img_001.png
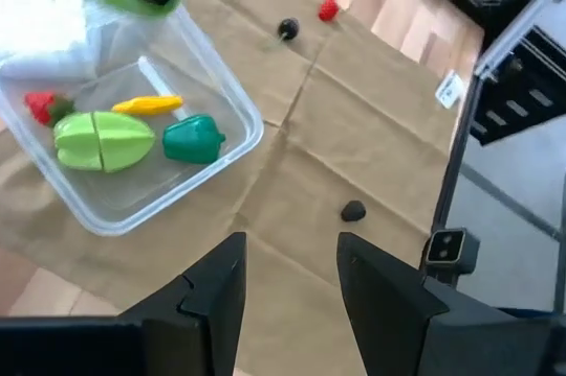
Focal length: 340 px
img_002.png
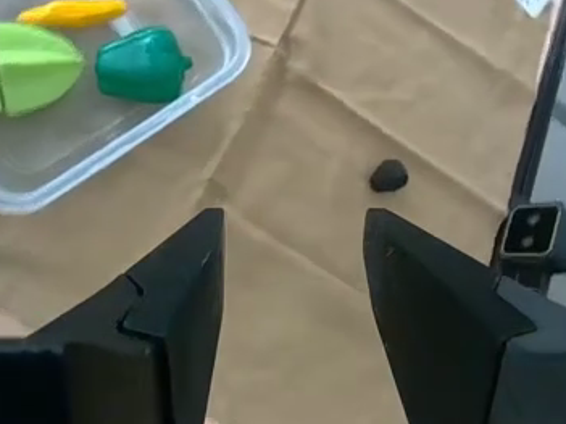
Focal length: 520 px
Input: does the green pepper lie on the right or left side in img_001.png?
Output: left
